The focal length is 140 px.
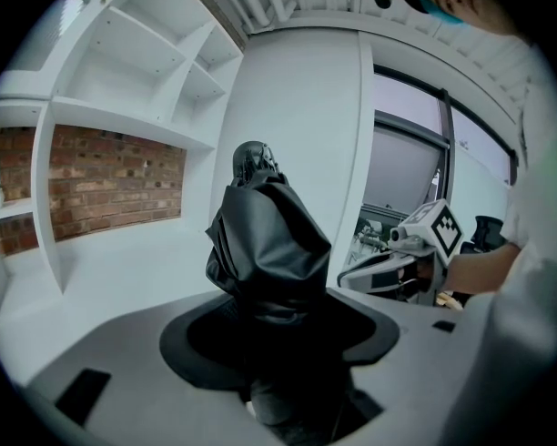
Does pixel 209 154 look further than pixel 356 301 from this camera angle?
Yes

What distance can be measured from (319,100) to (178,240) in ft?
4.086

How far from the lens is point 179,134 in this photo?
1.409ft

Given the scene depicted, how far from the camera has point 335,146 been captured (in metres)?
0.773

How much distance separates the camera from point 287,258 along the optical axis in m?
0.071

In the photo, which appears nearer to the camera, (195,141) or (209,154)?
(195,141)

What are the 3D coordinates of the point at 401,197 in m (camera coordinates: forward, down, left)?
(1.035, -0.247, -1.182)

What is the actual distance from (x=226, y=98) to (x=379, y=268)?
0.948 meters

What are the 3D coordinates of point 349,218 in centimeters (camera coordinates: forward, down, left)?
(82.2, -2.6, -45.4)

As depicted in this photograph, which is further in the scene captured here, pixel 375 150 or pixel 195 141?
pixel 375 150

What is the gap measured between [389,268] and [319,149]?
85.4cm

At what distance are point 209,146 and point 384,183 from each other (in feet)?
4.619

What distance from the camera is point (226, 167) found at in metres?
0.991

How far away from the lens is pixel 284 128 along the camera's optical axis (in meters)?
0.829

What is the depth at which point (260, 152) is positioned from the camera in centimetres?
10.1

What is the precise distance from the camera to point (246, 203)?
0.074 m

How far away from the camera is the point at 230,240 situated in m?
0.076

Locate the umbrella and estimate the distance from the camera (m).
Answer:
[268,243], 0.070 m
